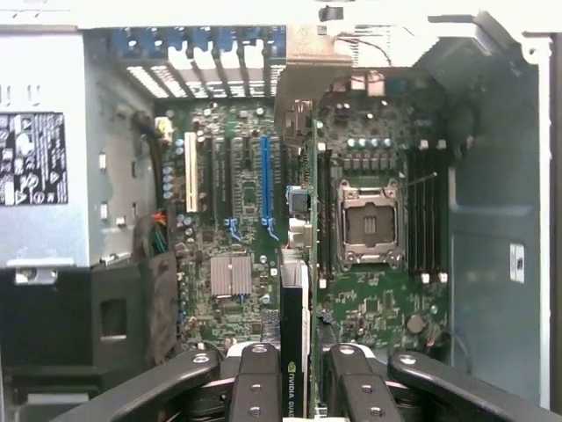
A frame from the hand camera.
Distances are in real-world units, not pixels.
Length of the straight line joining point (541, 400) and point (253, 105)?
Answer:
36.6cm
From the camera's viewpoint, is point (447, 212) closer in than point (205, 393)? (yes/no)
Answer:
no
Could you estimate how far point (442, 239) is from the camera?
Answer:
39.4cm
what depth is point (541, 400) at
Answer:
25.2cm
